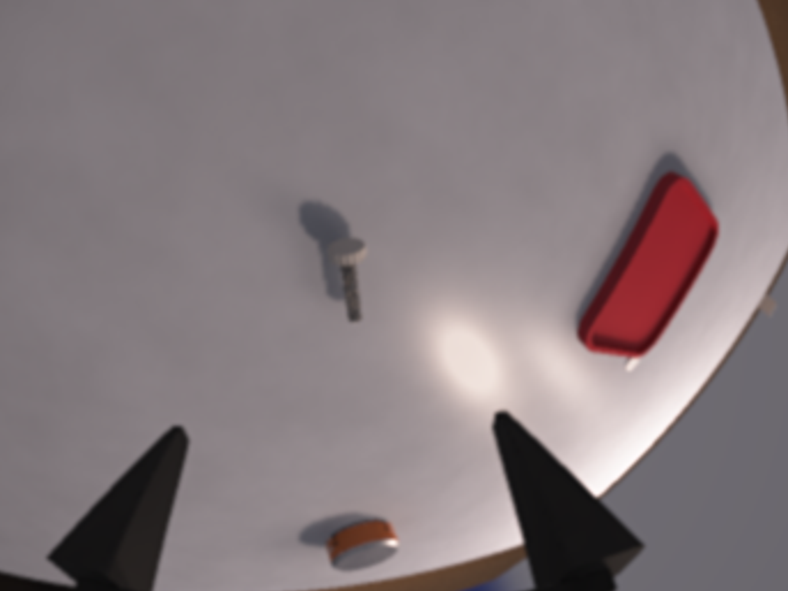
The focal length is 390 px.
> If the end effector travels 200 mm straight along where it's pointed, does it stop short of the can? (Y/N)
N
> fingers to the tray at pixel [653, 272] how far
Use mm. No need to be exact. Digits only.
355
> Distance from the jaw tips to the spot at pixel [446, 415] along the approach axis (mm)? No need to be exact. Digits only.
156
